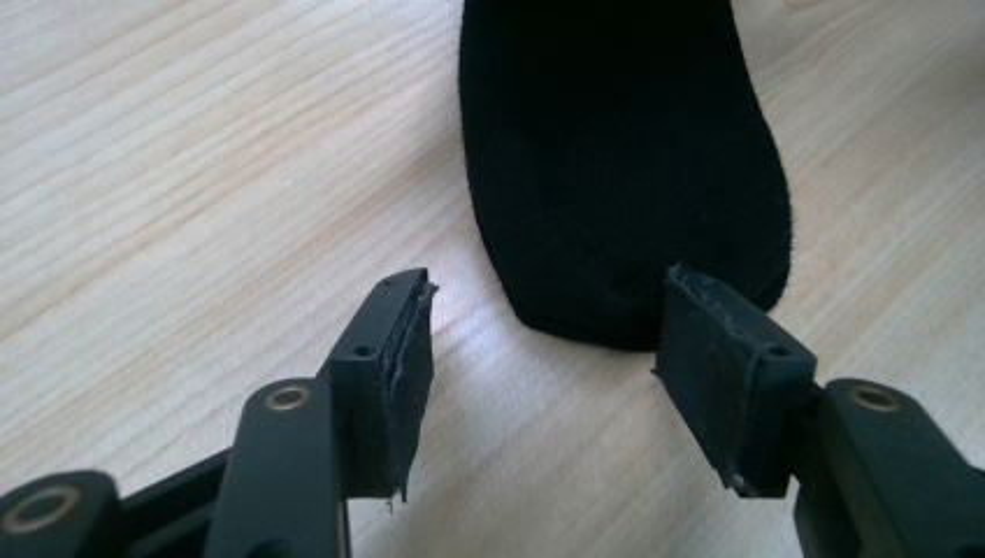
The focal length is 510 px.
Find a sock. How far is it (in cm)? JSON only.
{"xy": [628, 182], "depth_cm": 12.1}
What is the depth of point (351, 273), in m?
0.13
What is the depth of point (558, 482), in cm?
10.8
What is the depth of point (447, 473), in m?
0.11
